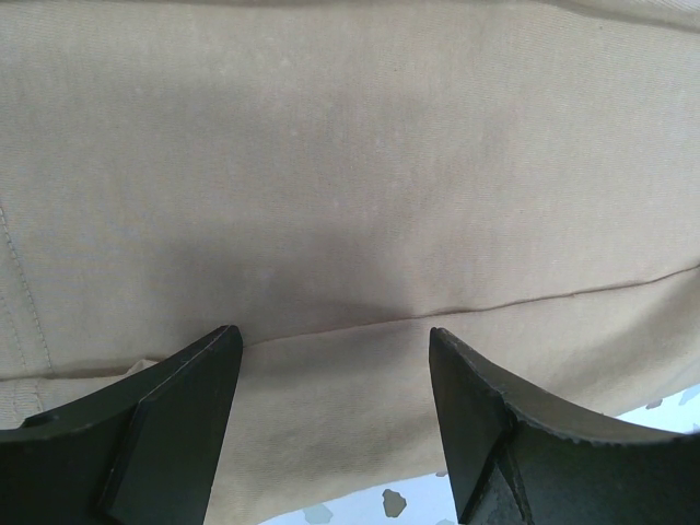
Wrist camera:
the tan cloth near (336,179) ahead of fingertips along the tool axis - 0.03 meters.
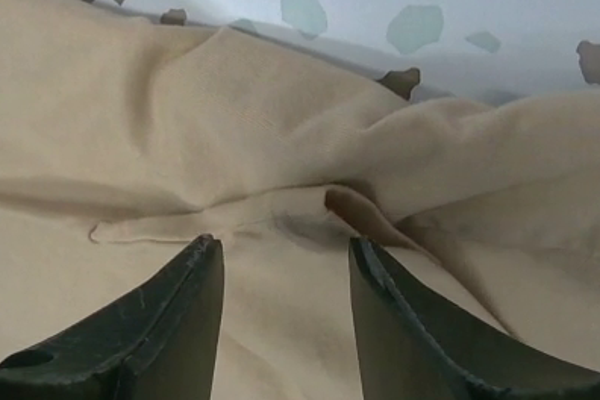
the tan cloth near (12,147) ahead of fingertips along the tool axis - 0.07 meters.
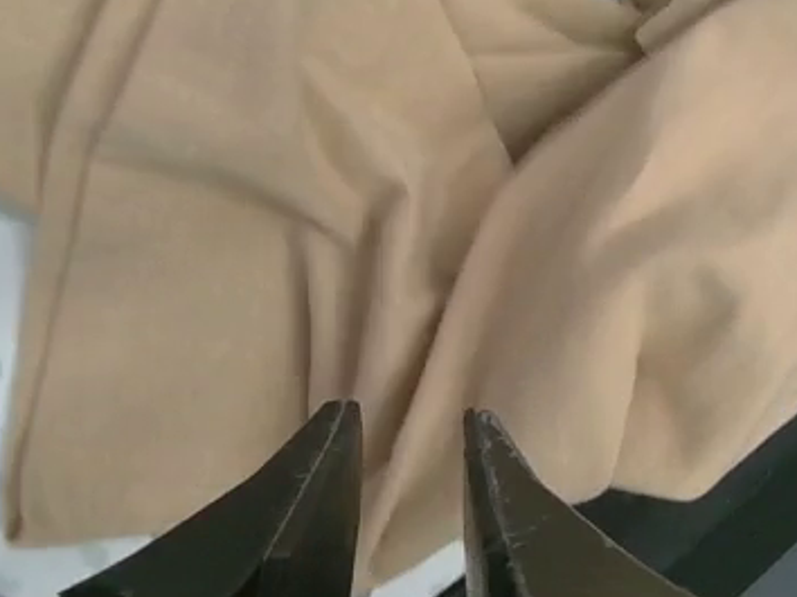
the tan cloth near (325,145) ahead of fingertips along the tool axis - 0.12 meters.
